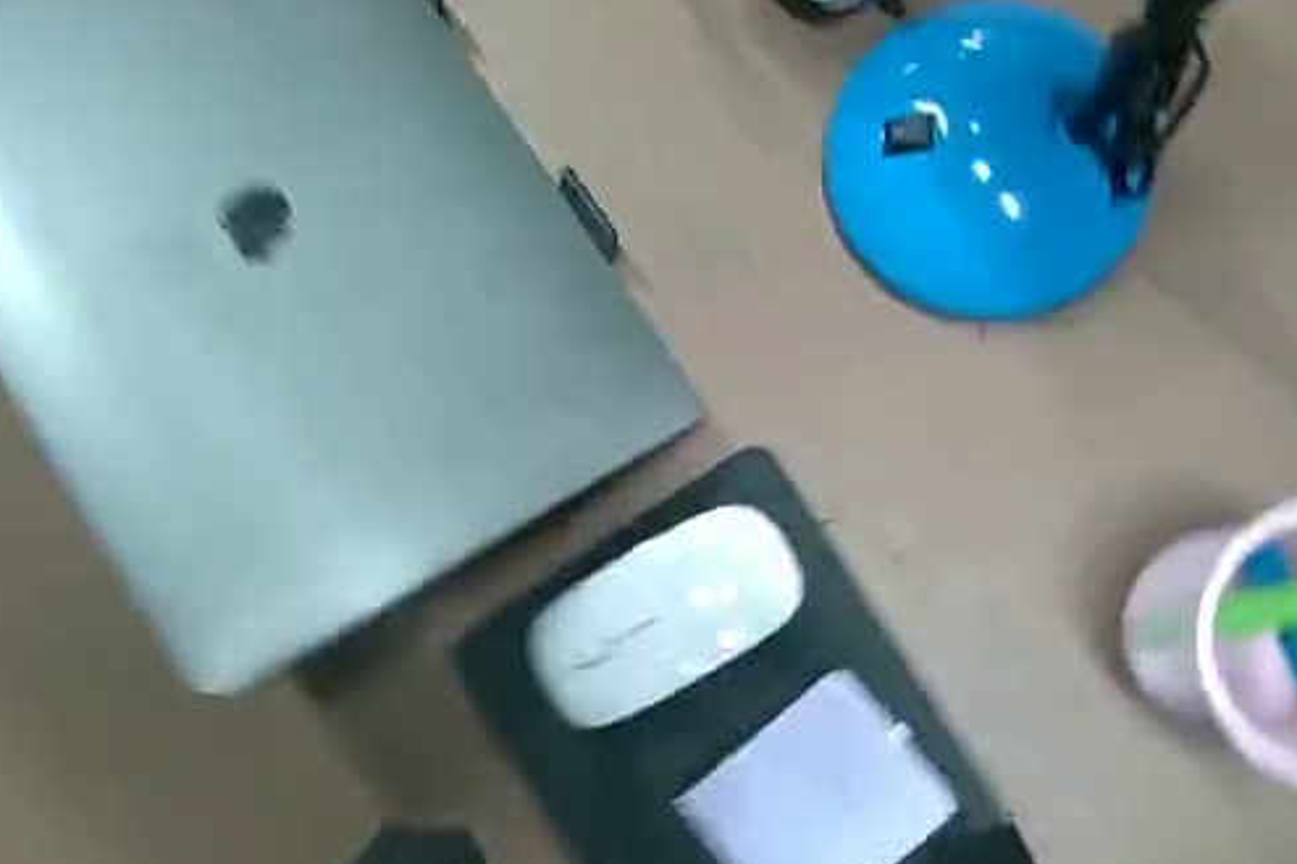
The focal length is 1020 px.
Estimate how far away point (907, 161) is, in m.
0.419
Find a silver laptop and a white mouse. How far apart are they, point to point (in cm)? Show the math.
Silver laptop: at (261, 287), depth ≈ 37.2 cm
White mouse: at (662, 607), depth ≈ 39.3 cm
Difference across the image ≈ 18.9 cm
Depth difference = 39.3 - 37.2 = 2.1 cm
Straight-line distance = √(difference across the image² + depth difference²) = √(18.9² + 2.1²) = 19.0 cm
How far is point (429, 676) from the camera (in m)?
0.420
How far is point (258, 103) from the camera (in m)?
0.390
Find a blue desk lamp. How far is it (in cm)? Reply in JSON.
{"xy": [983, 153], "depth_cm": 41.7}
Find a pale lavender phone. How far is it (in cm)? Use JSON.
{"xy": [817, 799], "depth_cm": 40.0}
